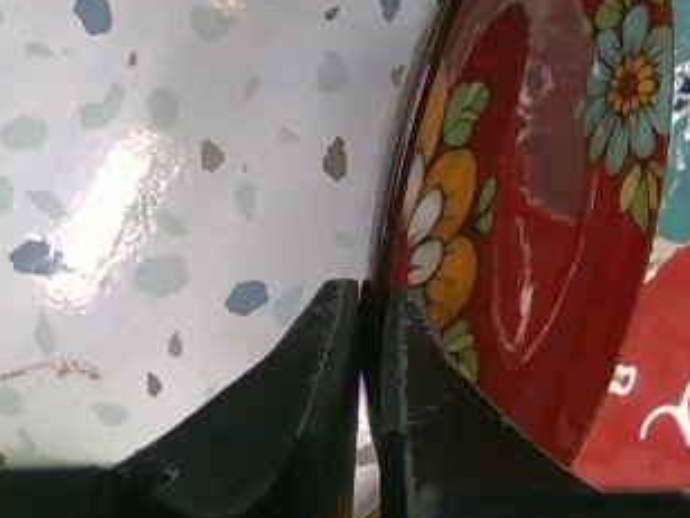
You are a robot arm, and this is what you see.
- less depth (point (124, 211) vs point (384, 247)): point (384, 247)
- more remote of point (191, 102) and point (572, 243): point (191, 102)
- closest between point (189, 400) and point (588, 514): point (588, 514)
